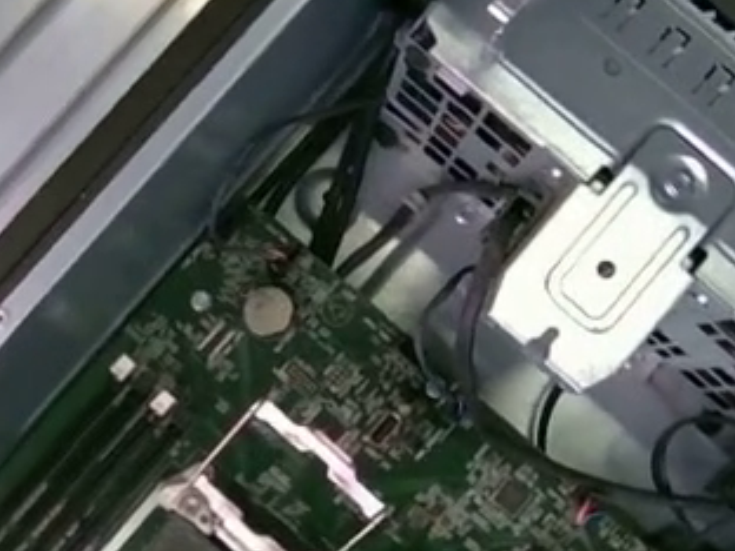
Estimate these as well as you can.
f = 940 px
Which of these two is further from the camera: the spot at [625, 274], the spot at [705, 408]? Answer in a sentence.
Of the pair the spot at [625, 274] and the spot at [705, 408], the one farther out is the spot at [705, 408].
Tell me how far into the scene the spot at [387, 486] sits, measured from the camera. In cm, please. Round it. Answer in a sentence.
The camera sees the spot at [387, 486] at a depth of 37 cm.
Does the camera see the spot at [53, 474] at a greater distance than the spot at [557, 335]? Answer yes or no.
Yes
